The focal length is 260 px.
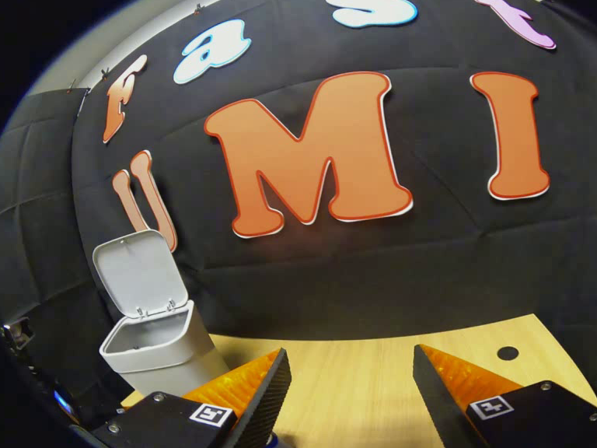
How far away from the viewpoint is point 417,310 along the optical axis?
516 millimetres

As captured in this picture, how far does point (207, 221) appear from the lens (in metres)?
0.59

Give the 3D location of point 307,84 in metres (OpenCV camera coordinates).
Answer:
(0.004, -0.307, 0.415)

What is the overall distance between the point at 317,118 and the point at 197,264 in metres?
0.52

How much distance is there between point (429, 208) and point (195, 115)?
0.56m

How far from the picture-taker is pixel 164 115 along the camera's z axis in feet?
1.72

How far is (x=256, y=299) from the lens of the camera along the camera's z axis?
641mm

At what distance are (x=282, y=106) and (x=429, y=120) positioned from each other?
10.90 inches

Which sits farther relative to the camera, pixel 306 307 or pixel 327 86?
pixel 306 307

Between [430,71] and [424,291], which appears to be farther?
[424,291]

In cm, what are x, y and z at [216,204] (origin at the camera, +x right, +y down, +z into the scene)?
(-19.5, -5.5, 57.0)

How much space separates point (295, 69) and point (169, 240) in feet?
1.90

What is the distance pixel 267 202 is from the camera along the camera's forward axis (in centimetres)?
52.7

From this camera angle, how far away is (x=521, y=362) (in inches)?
12.32

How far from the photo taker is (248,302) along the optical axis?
0.66 m

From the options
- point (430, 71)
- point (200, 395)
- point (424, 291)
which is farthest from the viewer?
point (424, 291)

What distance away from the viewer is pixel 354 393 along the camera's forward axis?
445 millimetres

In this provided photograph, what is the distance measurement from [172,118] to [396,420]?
3.063 feet

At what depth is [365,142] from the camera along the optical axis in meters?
0.42

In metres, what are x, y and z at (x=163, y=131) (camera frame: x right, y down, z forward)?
(-0.359, -0.275, 0.539)

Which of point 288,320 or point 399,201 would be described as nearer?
point 399,201

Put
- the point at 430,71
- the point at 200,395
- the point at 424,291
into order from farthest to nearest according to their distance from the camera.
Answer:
the point at 424,291 → the point at 430,71 → the point at 200,395

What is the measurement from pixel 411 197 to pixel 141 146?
2.296 feet
